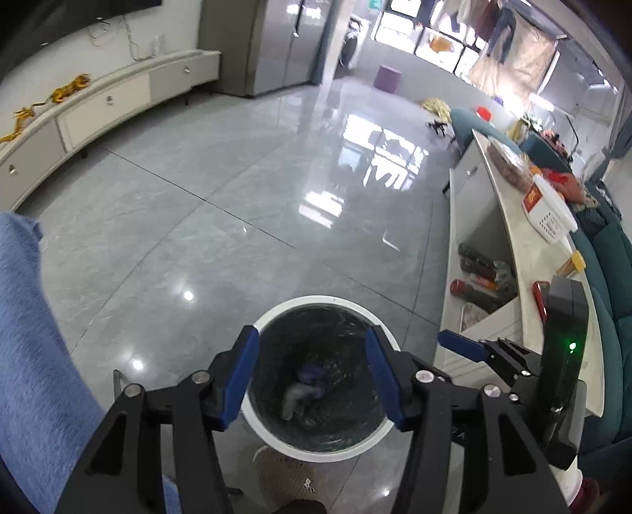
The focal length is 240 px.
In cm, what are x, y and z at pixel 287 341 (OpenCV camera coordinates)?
(-4.6, 13.7, 43.2)

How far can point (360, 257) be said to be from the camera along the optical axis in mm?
782

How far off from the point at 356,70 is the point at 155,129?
302.6 centimetres

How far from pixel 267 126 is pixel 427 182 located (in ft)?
3.125

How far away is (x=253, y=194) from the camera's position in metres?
0.844

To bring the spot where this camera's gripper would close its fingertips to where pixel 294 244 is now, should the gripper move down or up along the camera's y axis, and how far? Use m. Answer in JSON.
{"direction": "up", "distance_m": 0.102}

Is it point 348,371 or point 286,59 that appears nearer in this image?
point 348,371

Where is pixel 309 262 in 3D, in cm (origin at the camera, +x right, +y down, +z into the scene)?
(-1.0, -1.1, 72.7)

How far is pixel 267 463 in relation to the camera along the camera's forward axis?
369mm

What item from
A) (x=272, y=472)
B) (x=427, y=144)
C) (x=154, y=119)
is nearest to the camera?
(x=272, y=472)

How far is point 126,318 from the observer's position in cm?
50.1

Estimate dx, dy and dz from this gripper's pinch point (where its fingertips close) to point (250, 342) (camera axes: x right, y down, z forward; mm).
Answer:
(-28, 0, -25)

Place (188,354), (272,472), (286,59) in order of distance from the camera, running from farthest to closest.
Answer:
(286,59)
(188,354)
(272,472)

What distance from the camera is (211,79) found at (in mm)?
1229

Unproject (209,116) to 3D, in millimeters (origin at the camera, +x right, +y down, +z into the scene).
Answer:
(-618, -901, 1164)

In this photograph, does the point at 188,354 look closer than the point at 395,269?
Yes

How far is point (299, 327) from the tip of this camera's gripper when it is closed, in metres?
0.292

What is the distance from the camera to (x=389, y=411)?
0.074 meters

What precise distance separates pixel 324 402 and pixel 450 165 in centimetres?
180.0

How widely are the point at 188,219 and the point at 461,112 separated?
6.955ft

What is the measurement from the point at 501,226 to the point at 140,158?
1.491 meters

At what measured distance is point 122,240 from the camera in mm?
619

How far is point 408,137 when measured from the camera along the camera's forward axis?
5.201 feet

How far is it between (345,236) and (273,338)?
52.7 centimetres

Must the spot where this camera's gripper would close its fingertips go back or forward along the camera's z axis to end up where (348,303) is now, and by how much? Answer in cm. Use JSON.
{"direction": "forward", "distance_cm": 24.4}

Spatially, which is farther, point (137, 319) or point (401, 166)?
point (401, 166)

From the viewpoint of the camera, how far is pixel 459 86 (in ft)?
7.084
